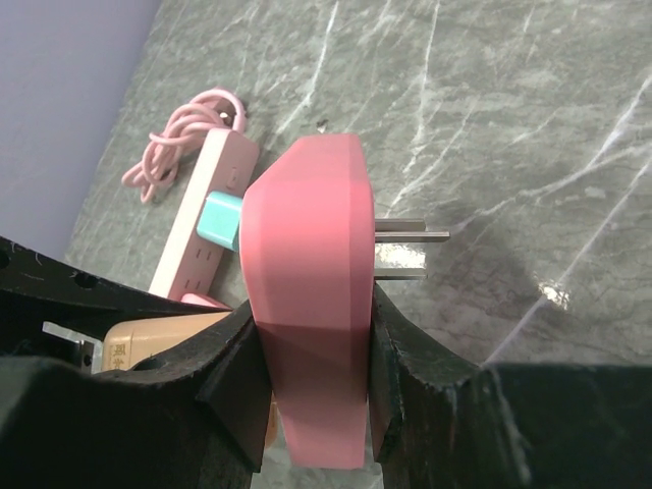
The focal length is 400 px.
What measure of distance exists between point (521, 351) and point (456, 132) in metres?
0.132

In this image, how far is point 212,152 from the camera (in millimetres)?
338

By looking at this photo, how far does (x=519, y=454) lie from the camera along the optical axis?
30mm

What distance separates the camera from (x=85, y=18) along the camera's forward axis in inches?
25.37

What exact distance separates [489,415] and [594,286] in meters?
0.180

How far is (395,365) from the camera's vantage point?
0.077 m

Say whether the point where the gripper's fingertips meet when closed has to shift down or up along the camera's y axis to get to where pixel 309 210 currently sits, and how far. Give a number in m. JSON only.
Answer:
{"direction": "up", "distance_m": 0.026}

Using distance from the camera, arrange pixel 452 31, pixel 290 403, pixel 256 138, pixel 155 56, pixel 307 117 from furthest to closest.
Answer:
pixel 155 56, pixel 256 138, pixel 307 117, pixel 452 31, pixel 290 403

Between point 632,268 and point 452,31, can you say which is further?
point 452,31

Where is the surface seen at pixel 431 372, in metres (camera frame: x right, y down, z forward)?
(0.017, 0.023, 0.070)

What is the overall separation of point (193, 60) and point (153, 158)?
176 mm

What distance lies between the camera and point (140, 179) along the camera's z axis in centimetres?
45.0

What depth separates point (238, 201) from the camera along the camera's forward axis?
31.8cm

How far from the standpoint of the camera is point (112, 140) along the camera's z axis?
644 mm

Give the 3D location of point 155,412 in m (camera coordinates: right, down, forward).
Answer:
(-0.023, 0.022, 0.051)

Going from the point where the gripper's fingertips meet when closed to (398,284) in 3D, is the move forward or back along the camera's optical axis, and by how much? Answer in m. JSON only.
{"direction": "forward", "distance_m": 0.094}

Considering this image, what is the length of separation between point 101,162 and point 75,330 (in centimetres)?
55.8

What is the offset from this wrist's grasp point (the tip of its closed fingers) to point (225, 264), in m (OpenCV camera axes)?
(-0.092, 0.001, 0.211)

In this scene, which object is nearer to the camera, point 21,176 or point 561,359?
point 561,359

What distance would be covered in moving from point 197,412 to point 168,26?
2.306 feet

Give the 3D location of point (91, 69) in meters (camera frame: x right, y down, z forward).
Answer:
(-0.406, -0.289, 0.665)

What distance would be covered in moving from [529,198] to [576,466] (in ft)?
0.663

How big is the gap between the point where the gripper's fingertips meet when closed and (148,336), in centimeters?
7.1

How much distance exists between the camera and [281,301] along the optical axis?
98 millimetres

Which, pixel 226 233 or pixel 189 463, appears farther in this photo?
pixel 226 233

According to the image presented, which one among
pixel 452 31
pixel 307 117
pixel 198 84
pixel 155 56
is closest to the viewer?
pixel 452 31

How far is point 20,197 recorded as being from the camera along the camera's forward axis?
63.5 cm
